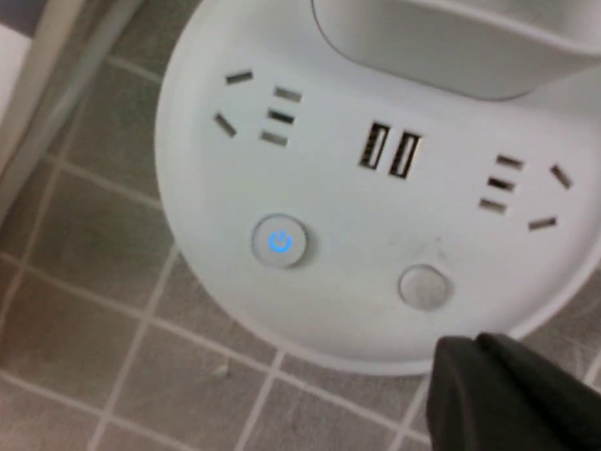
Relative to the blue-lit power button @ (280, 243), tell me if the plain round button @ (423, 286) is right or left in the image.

Right.

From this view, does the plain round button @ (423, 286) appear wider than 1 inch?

No.

